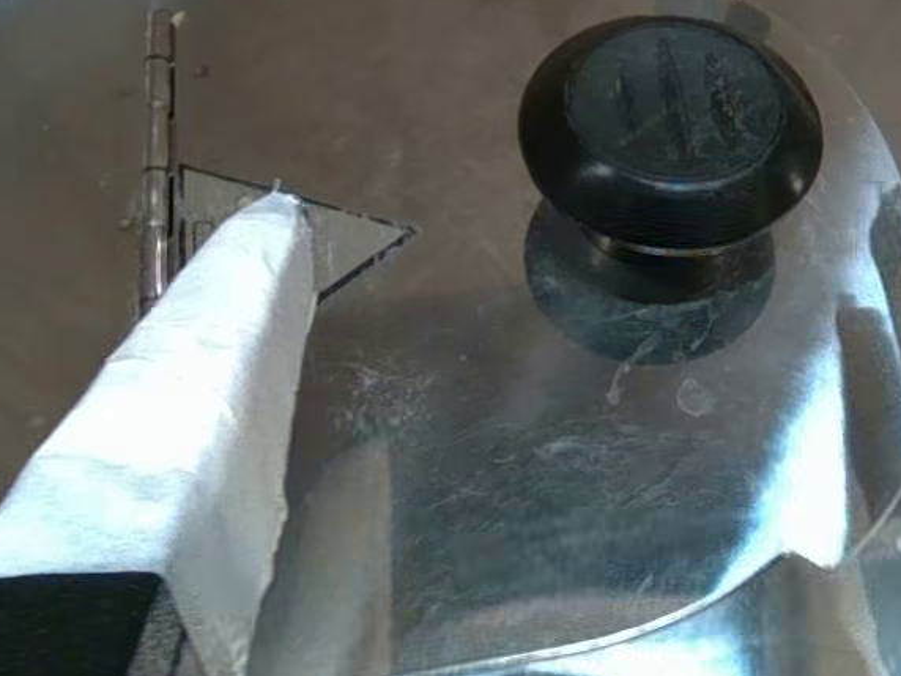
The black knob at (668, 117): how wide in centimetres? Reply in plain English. From the image, the width of the black knob at (668, 117) is estimated at 4.2 centimetres.
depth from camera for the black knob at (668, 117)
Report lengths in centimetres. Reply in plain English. In this image, the depth of the black knob at (668, 117) is roughly 14.3 centimetres.
